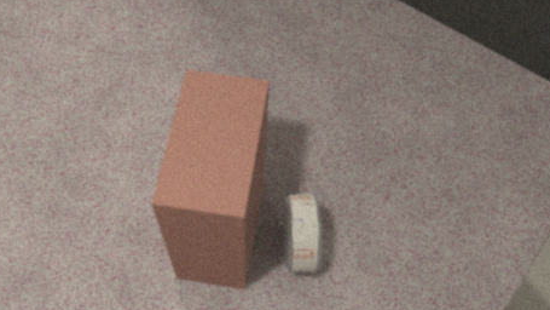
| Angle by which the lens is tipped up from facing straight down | 31° |
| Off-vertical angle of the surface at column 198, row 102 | 90° |
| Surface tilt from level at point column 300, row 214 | 4° |
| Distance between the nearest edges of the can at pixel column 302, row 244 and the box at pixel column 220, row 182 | 3 centimeters |
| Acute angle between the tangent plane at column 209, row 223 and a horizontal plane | 90° |
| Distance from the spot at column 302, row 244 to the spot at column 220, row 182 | 15 centimeters |
